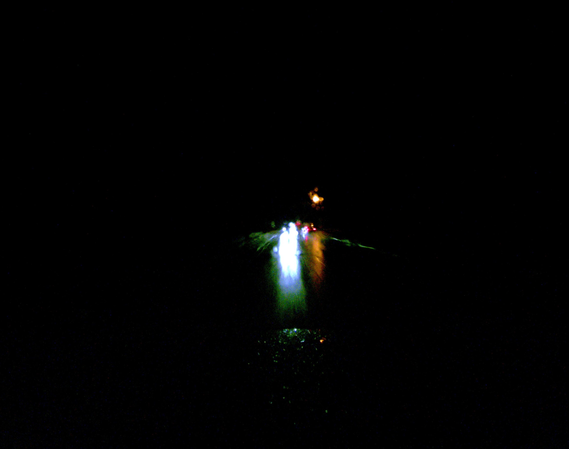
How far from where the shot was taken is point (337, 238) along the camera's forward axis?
20.0 m

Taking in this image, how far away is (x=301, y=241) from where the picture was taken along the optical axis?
765 inches

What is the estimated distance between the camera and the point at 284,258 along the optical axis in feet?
33.4

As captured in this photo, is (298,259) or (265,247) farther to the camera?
(265,247)

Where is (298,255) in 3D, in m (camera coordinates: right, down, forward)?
(0.68, 1.57, 10.98)

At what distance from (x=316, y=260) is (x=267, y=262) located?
2.21 m

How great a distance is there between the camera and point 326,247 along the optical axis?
1405 cm

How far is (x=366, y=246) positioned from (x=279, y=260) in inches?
242

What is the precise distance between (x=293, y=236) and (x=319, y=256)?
53.8 ft

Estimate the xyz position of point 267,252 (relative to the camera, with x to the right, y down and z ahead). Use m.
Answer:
(-1.14, 1.61, 12.31)

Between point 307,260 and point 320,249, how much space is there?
151 inches

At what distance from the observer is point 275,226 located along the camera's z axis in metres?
54.7

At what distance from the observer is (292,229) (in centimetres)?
3976

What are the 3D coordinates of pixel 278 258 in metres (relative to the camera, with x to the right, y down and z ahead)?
(-0.34, 1.61, 10.08)

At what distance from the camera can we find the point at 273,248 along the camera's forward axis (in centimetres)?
1406

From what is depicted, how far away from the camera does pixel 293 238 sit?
2248 cm

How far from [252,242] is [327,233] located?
14222 mm

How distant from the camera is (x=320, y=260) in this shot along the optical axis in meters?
9.22

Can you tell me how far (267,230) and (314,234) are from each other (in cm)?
1507
